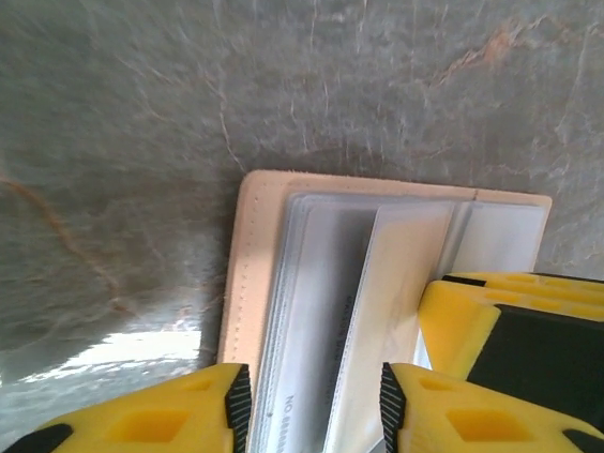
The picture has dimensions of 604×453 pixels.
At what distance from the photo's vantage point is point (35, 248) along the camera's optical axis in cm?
8.8

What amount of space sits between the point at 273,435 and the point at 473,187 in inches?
4.55

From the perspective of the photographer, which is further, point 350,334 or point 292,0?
point 350,334

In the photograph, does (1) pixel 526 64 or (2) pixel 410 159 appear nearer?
(2) pixel 410 159

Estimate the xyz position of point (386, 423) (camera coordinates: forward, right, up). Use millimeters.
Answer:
(87, 18, -41)

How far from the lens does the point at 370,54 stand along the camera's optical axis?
120mm

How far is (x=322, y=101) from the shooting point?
4.55 inches

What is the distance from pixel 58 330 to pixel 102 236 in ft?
0.078

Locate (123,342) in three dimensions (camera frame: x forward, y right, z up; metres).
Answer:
(0.104, -0.044, -0.029)

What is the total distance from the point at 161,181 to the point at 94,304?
0.032 meters

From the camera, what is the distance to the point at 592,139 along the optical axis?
0.207m

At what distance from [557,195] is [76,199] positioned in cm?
20.7

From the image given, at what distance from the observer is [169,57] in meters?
0.092

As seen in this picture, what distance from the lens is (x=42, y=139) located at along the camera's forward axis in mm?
83

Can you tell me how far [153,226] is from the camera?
0.100 m

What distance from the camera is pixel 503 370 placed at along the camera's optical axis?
0.115 m

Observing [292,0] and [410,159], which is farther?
[410,159]
